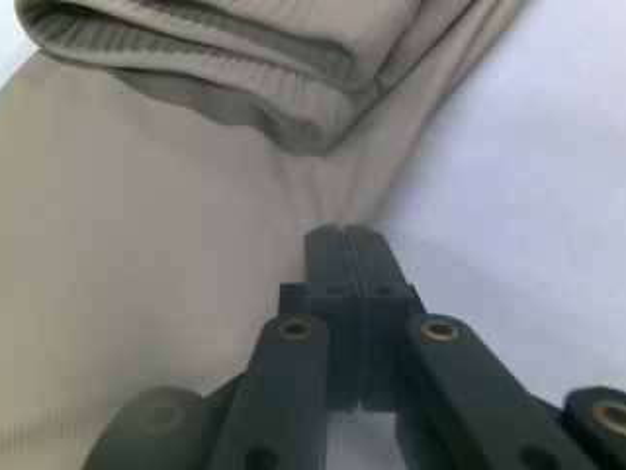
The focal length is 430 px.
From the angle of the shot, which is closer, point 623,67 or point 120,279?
point 120,279

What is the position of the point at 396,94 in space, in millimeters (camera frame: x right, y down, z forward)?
(28, -47, 143)

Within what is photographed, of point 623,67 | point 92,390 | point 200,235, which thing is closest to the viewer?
point 92,390

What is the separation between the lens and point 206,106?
0.473ft

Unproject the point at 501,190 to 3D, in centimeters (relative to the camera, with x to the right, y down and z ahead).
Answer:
(5.8, -1.4, 13.1)

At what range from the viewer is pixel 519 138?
0.451 feet

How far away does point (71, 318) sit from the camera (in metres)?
0.10

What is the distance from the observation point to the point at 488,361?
0.06 metres

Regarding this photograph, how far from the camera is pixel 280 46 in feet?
0.44

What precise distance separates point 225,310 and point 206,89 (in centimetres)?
8.6

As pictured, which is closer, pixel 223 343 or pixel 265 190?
pixel 223 343

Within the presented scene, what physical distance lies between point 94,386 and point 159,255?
34 mm

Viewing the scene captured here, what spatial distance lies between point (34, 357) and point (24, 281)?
21 millimetres

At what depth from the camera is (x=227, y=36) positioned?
13.2 cm

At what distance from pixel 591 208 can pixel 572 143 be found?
0.02 m

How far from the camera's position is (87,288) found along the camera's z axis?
0.10 meters

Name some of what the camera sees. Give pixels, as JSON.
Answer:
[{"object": "ribbed folded-over band", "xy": [261, 67]}]

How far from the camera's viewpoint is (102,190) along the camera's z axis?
0.395 feet
